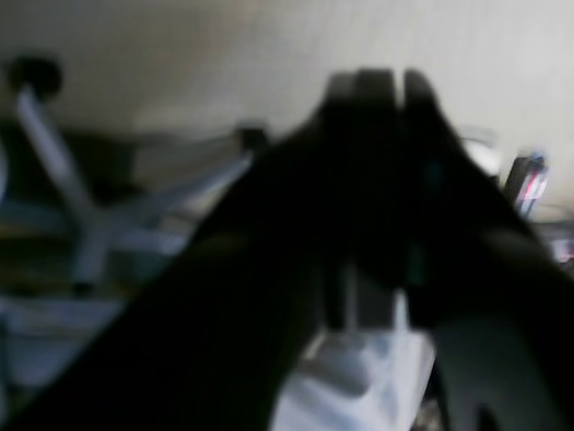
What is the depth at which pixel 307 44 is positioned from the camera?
58.2 cm

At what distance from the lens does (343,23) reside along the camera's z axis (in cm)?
55.9

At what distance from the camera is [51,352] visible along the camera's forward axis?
0.650 meters

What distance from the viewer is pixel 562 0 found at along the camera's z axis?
52.2 centimetres

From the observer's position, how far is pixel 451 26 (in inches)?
21.88

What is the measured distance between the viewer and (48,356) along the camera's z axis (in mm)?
646

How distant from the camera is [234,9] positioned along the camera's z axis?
0.551m
